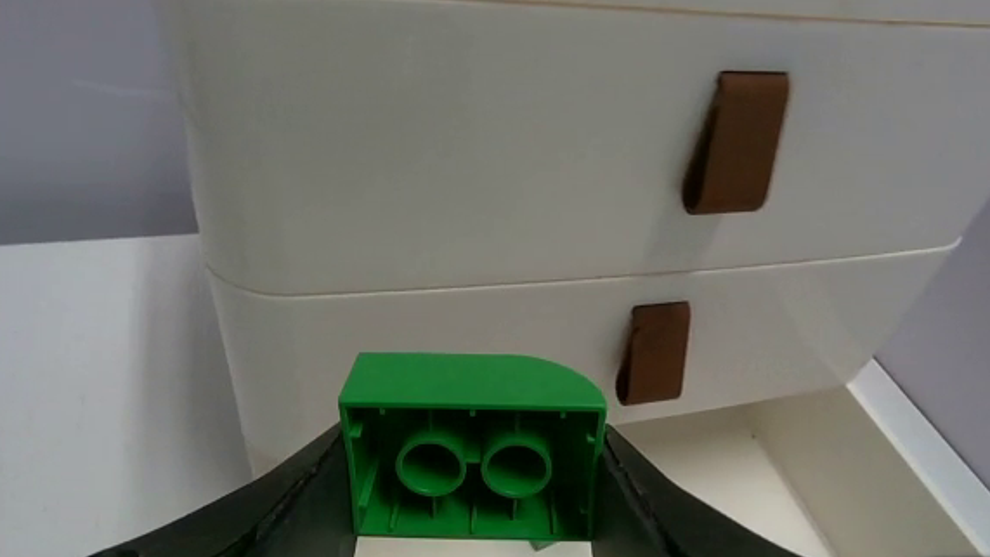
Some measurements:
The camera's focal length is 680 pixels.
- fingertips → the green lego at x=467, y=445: 0.8 in
